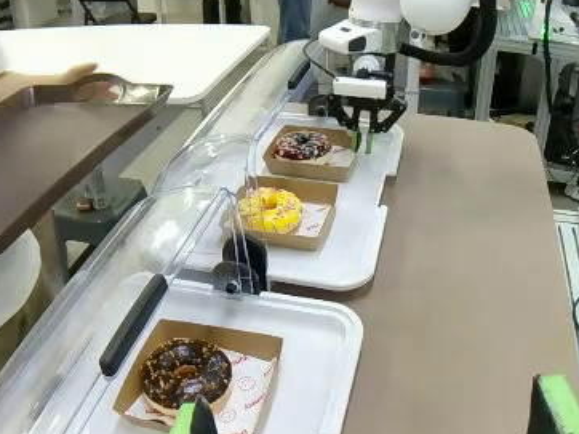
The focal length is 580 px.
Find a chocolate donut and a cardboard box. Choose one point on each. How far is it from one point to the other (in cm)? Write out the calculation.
Chocolate donut: pixel (299, 146), depth ≈ 94.0 cm
Cardboard box: pixel (331, 173), depth ≈ 89.9 cm
Difference across the image ≈ 7.1 cm
Depth difference = 94.0 - 89.9 = 4.1 cm
Distance = √(difference across the image² + depth difference²) = √(7.1² + 4.1²) = 8.2 cm
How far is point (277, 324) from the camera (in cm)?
64.4
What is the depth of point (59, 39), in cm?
170.9
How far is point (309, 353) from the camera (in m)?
0.61
